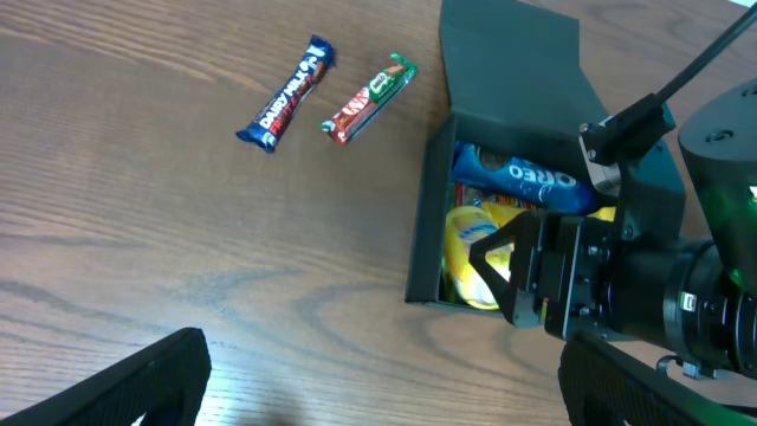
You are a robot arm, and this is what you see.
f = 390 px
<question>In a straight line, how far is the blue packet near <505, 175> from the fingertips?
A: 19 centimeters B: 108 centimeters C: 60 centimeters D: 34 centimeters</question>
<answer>D</answer>
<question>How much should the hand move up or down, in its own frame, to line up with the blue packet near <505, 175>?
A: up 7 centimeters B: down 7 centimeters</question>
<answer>B</answer>
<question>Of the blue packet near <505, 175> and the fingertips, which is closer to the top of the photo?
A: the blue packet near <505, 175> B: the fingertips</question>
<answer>A</answer>
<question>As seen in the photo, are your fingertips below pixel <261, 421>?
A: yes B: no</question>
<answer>B</answer>
